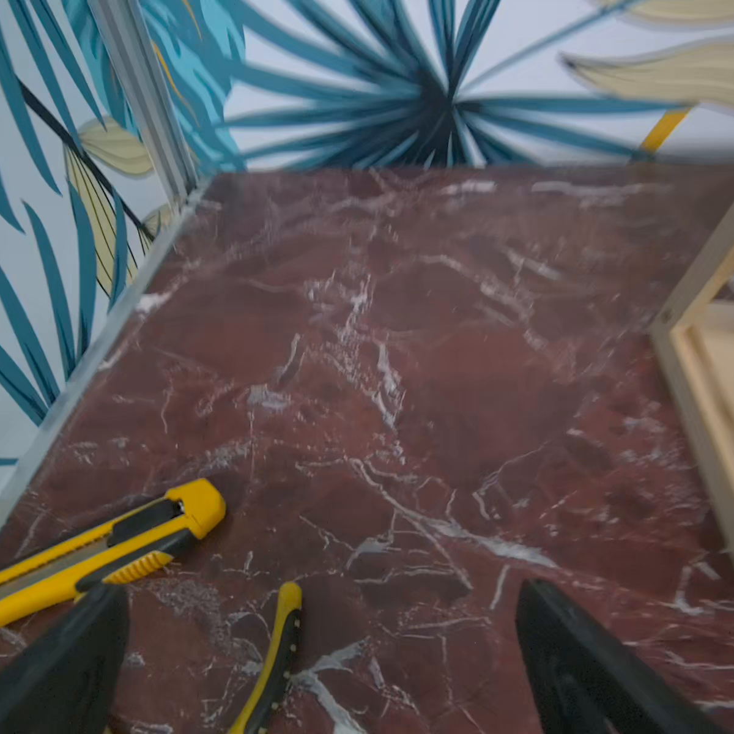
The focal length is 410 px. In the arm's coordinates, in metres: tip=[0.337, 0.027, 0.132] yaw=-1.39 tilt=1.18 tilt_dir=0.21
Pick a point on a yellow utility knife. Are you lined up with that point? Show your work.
Yellow utility knife: at (124, 548)
Spot straight below the gripper: (340, 670)
Gap right in the picture: about -0.110 m
Gap up in the picture: about 0.048 m
Picture right, in the arm's axes = (cos(yaw), sin(yaw)) = (cos(-1.39), sin(-1.39)) = (0.180, -0.984)
Picture up, in the arm's axes = (-sin(yaw), cos(yaw)) = (0.984, 0.180)
Move = gap right * picture right + gap up * picture up = -0.110 * (0.180, -0.984) + 0.048 * (0.984, 0.180) = (0.027, 0.117) m
Target = tip + move = (0.337, 0.027) + (0.027, 0.117) = (0.364, 0.144) m
Length of the move = sqrt(0.027^2 + 0.117^2) = 0.120 m
Lined up (within 0.02 m)? 0.120 >= 0.02, so no
